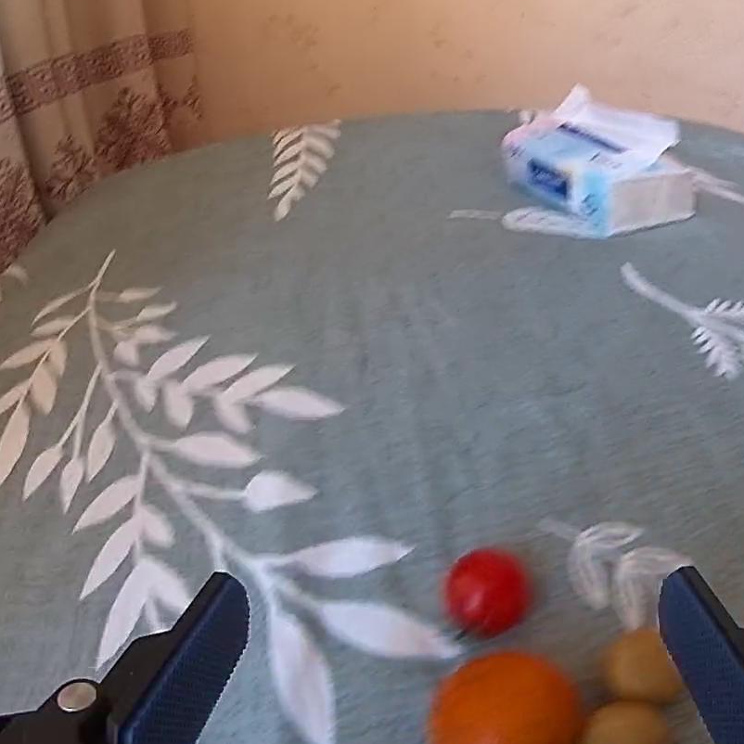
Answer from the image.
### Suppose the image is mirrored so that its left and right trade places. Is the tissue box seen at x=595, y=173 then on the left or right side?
left

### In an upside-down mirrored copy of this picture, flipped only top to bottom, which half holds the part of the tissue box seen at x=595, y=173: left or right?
right

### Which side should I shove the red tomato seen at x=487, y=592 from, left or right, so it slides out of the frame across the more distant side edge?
right

